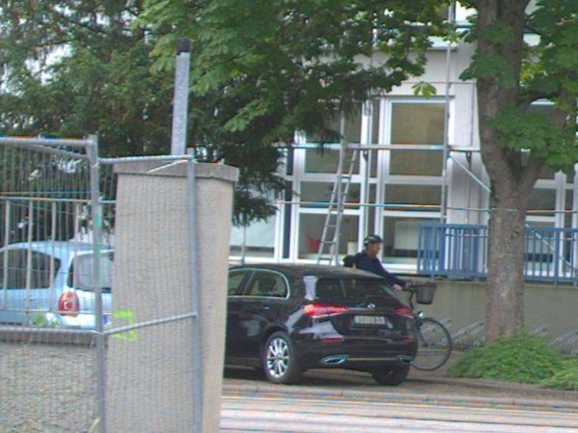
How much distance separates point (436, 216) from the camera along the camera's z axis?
50.7 meters

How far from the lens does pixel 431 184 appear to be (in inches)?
2138

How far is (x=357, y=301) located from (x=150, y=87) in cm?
652

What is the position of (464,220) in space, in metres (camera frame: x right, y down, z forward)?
(2.79, 0.06, 47.84)

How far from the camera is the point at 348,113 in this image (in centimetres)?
4306

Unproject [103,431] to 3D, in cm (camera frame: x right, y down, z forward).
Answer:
(-107, 123, 1730)

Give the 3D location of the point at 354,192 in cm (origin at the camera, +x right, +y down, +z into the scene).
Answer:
(115, -42, 5251)

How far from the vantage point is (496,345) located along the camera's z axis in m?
38.3

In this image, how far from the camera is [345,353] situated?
35710 millimetres

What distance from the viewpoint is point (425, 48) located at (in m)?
42.2

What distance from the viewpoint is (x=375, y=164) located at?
52.9m

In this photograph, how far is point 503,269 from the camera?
47.2 meters

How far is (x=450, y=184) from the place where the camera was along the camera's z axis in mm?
54804
